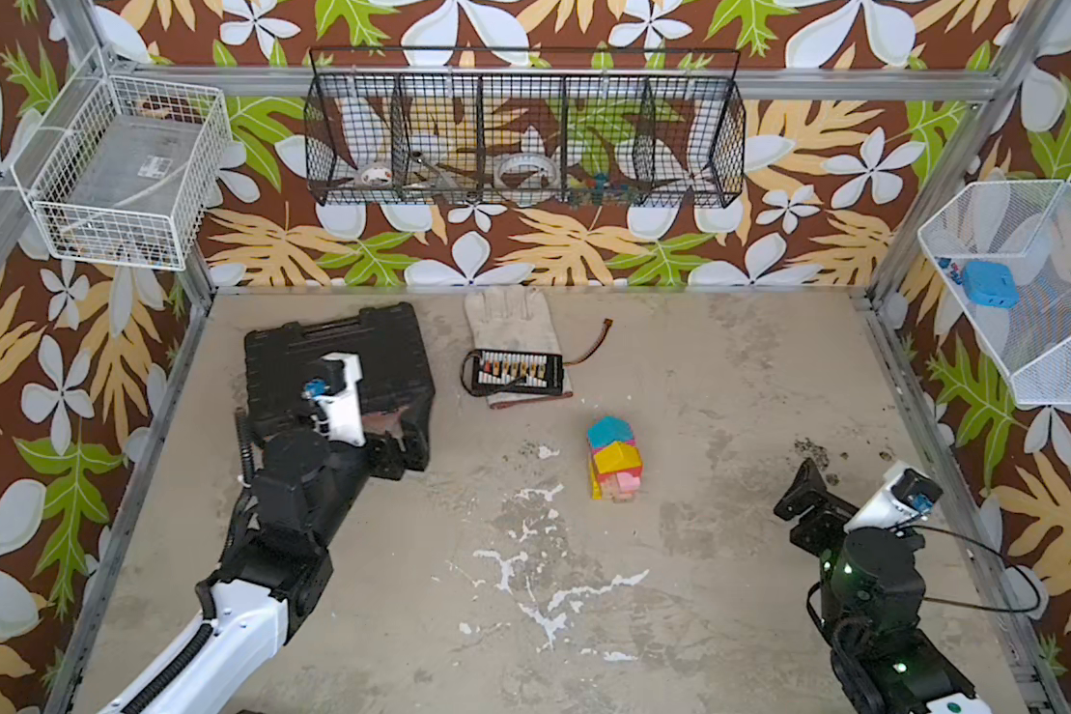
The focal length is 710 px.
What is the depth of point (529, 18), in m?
0.891
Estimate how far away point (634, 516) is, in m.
0.965
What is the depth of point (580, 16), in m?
0.892
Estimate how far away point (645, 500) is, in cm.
97.1
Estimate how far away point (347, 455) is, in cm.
69.8
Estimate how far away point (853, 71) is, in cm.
95.1
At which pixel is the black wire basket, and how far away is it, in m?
(400, 128), 0.984 m
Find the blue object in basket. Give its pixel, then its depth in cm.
(994, 283), 87.2 cm
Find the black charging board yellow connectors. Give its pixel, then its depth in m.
(483, 370), 1.078 m
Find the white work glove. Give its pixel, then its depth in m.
(504, 318), 1.171 m
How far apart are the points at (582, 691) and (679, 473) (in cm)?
32.9
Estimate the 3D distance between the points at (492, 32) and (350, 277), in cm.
51.0
